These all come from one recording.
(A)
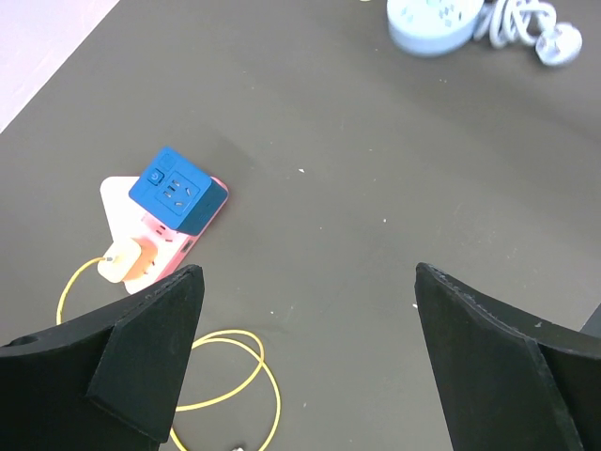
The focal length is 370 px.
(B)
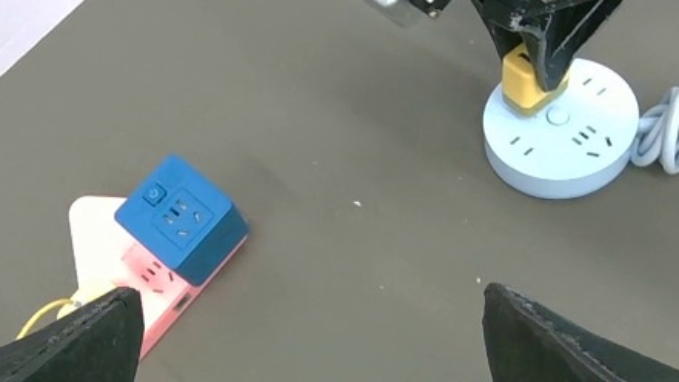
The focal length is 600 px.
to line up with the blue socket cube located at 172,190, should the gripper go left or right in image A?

Left.

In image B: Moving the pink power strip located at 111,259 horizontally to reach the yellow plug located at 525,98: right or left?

Right.

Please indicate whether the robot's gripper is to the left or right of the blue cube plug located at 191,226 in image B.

Right.

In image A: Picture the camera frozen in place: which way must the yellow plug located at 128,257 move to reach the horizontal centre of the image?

Right.

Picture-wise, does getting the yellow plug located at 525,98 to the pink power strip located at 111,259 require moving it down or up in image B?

Down.

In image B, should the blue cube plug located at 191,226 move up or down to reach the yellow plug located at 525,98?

Up.

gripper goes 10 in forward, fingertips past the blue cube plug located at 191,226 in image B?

Yes.

